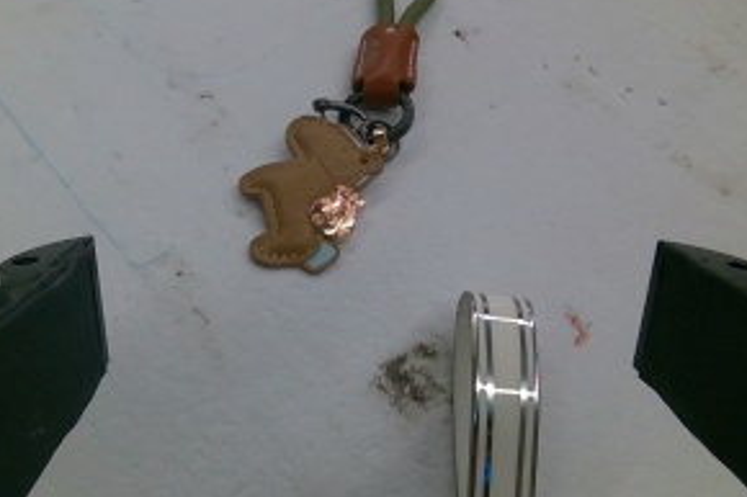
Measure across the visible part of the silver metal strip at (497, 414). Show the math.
Actual span ~ 2.1 cm
Opposite edges: (454, 414), (539, 414)
Apparent span = 539 - 454 = 85 px
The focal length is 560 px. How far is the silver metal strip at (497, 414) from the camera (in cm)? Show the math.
Depth = focal length * actual span / apparent span = 560 * 2.1 / 85 = 13.8 cm
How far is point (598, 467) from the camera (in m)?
0.146
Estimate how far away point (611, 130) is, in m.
0.217
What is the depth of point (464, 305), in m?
0.155
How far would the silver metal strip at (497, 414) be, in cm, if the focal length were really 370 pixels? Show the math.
Depth = focal length * actual span / apparent span = 370 * 2.1 / 85 = 9.1 cm
